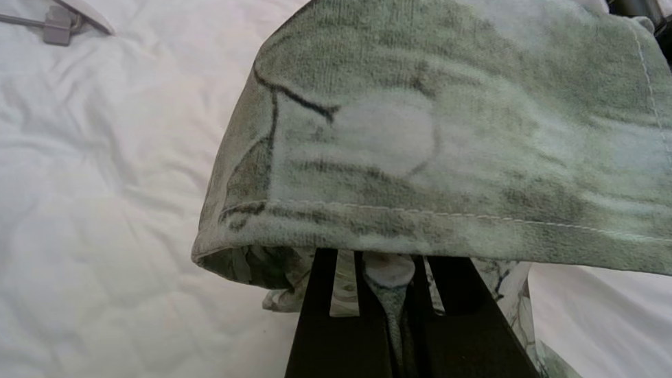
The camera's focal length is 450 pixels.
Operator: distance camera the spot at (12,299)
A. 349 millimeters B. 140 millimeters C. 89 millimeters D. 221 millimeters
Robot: A.
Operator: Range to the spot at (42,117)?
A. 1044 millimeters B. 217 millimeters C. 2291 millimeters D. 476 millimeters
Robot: D.
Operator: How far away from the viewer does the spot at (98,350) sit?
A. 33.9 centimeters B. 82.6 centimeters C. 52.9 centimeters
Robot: A.
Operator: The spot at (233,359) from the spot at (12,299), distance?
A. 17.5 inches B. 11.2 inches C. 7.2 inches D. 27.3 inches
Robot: C.
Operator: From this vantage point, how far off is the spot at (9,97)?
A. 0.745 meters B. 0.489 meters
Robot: B.
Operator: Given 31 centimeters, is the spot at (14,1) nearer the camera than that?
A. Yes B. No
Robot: B.
